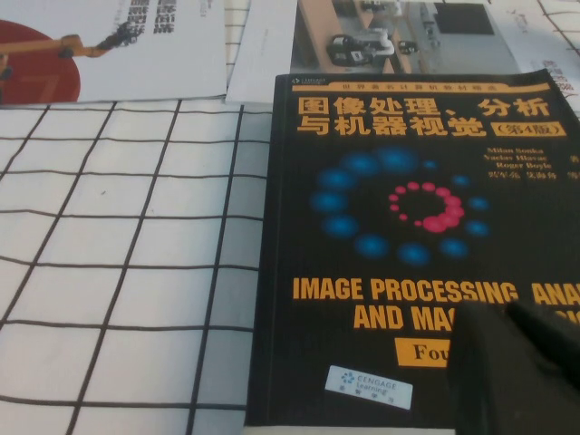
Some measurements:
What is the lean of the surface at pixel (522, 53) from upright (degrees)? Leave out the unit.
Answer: 89
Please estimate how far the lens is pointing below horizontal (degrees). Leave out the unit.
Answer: 42
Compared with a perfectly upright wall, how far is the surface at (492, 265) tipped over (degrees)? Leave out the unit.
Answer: 89
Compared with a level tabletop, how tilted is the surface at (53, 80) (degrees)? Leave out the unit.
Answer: 0
